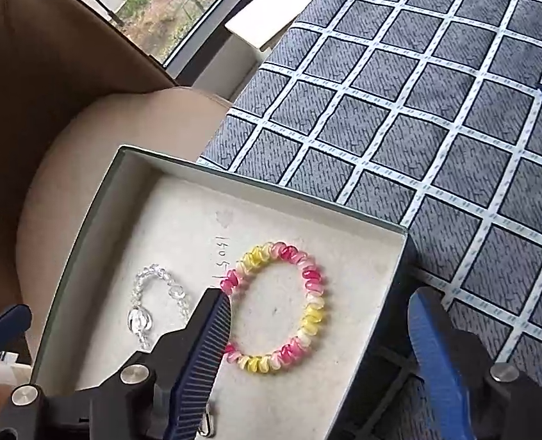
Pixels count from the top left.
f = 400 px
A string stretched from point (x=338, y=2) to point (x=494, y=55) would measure 13.0 cm.
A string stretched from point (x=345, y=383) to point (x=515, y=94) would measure 19.0 cm.
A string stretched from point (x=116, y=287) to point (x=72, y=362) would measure 7.6 cm.
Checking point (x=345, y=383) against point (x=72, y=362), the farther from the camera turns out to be point (x=72, y=362).
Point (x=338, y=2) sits 27.1 cm from the camera.
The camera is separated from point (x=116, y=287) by 27.2 cm.
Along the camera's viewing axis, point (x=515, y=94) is 19.2 cm out.
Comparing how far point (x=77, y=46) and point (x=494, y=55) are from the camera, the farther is point (x=77, y=46).
